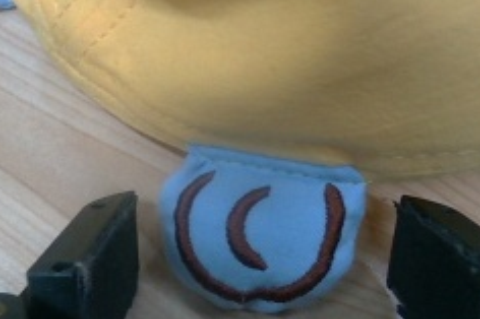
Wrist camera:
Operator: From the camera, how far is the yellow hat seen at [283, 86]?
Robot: It's roughly 80mm from the lens.
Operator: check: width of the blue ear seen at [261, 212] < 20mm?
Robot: no
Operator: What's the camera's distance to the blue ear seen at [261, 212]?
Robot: Its depth is about 92mm.
